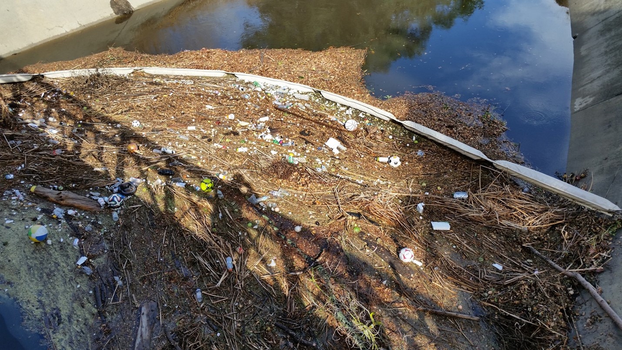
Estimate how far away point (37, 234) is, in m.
3.080
